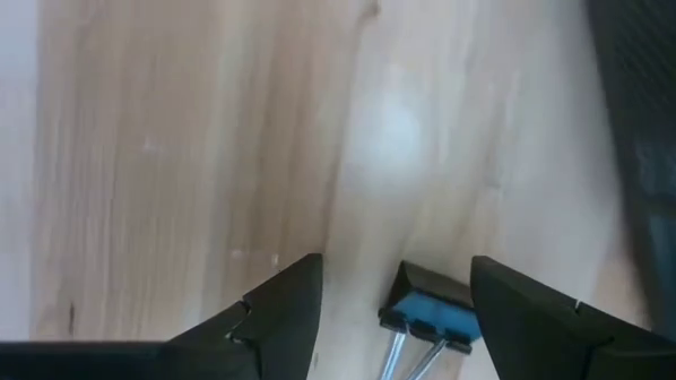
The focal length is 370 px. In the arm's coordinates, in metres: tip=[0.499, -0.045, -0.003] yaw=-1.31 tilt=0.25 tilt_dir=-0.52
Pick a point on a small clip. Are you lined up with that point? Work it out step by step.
Small clip: pixel (431, 320)
Spot straight below the gripper: (398, 268)
Offset right in the image ≈ 0.009 m
Offset up in the image ≈ -0.015 m
Image right, in the arm's axes = (cos(yaw), sin(yaw)) = (cos(-1.31), sin(-1.31)) = (0.258, -0.966)
Image up, in the arm's axes = (-sin(yaw), cos(yaw)) = (0.966, 0.258)
Move = offset right × image right + offset up × image up = 0.009 × (0.258, -0.966) + (-0.015) × (0.966, 0.258) = (-0.012, -0.013) m
Goal = tip + move = (0.499, -0.045) + (-0.012, -0.013) = (0.487, -0.058) m
Distance to move = √((-0.012)² + (-0.013)²) = 0.018 m
Lined up (within 0.02 m)? 0.018 < 0.02, so yes
